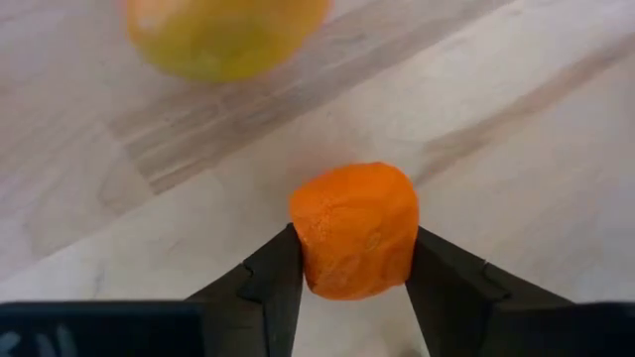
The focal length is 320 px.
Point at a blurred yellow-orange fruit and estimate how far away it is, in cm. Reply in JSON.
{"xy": [223, 35], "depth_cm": 6.8}
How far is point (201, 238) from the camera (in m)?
0.112
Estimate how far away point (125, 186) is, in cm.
10.2
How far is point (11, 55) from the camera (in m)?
0.089
